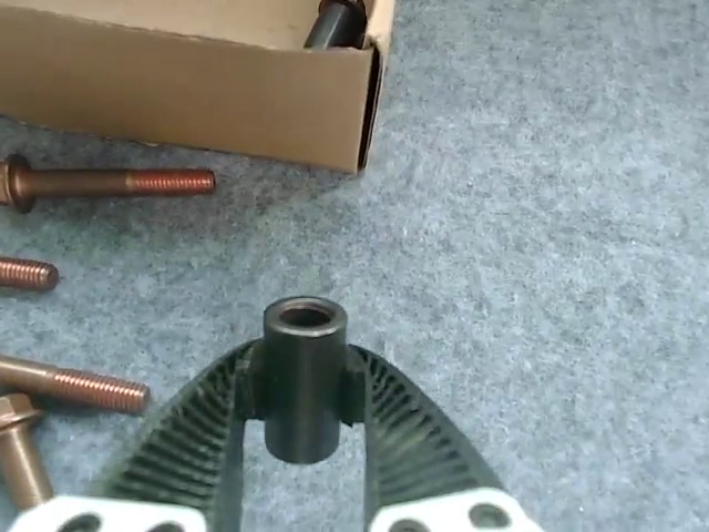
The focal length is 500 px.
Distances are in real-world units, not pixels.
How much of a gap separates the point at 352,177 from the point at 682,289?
0.408ft

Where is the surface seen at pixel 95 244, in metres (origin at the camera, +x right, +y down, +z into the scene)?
(-0.087, -0.004, 0.176)

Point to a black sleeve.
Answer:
[305,326]

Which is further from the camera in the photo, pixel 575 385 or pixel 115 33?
pixel 575 385

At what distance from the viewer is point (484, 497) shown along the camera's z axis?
0.254 ft

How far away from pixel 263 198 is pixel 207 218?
0.021 metres

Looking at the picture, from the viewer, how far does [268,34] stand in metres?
0.212

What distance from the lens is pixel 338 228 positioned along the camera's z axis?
0.182 metres

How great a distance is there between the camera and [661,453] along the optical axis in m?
0.158

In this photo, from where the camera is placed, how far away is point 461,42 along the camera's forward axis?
0.216 meters

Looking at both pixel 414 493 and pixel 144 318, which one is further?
pixel 144 318

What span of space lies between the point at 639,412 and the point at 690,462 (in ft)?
0.067

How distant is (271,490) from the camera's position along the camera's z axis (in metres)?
0.150

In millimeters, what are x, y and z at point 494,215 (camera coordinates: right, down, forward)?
(55, -15, 187)

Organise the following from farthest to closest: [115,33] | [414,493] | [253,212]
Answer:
[253,212] → [115,33] → [414,493]

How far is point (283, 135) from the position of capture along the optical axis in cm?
17.1

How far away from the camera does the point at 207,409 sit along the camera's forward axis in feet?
0.320

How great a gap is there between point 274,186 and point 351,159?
3.1cm
